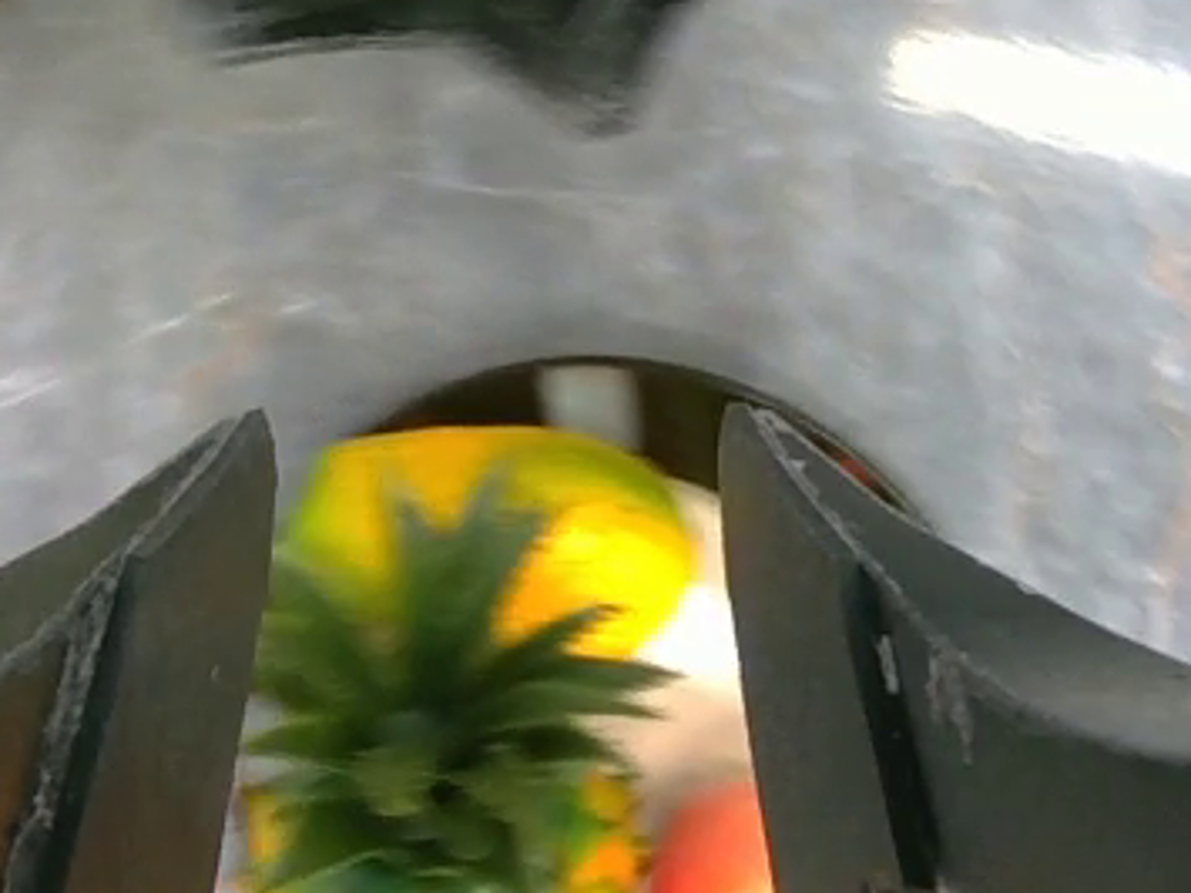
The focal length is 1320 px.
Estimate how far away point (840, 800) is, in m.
0.098
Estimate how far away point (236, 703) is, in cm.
13.0
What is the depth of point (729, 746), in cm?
37.6
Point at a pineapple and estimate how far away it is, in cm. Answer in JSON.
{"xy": [447, 857], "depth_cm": 28.9}
